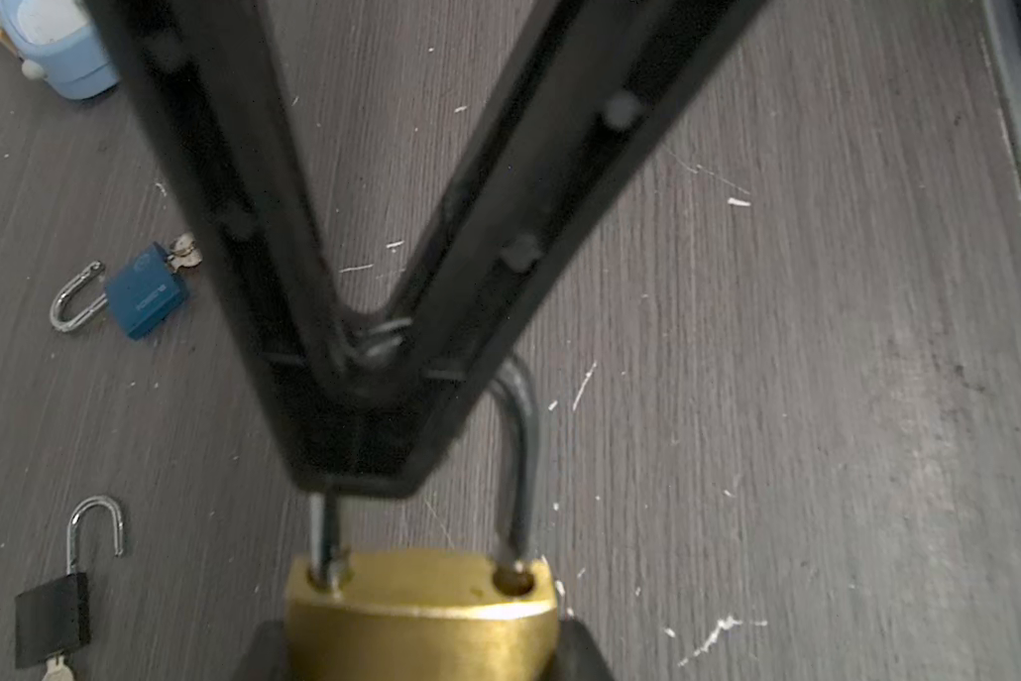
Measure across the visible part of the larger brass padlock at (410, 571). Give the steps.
True span ≈ 3.3 cm
Opposite edges: (286, 586), (532, 558)
Span in pixels = √((532 − 286)² + (586 − 558)²) = 248 px
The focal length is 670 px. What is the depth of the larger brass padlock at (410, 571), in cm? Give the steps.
Distance = focal length × true span / span in pixels = 670 × 3.3 / 248 = 8.9 cm
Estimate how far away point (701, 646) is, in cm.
22.7
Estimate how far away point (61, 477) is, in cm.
32.8
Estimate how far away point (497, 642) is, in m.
0.09
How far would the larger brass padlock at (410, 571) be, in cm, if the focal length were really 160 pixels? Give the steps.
Distance = focal length × true span / span in pixels = 160 × 3.3 / 248 = 2.1 cm
